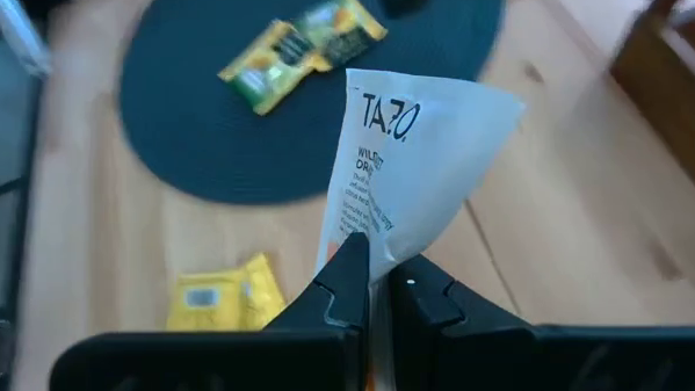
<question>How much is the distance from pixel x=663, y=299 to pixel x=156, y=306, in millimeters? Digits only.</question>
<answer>319</answer>
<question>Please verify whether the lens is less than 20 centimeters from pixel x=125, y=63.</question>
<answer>no</answer>
